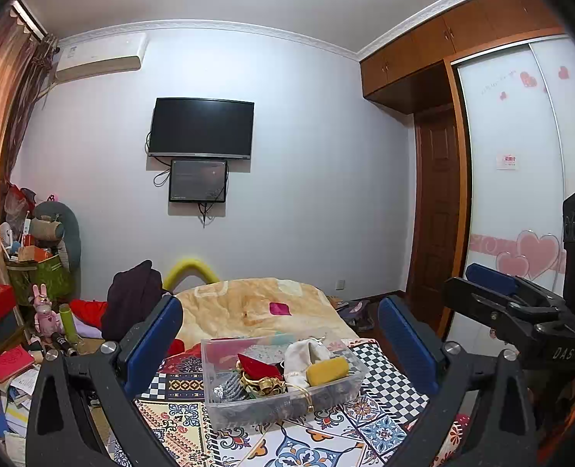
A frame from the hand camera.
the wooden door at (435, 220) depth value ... 78.5 inches
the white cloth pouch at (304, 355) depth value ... 14.0 inches
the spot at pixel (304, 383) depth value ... 12.1 inches
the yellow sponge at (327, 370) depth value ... 12.5 inches
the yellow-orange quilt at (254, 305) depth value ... 36.1 inches
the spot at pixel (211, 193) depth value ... 60.5 inches
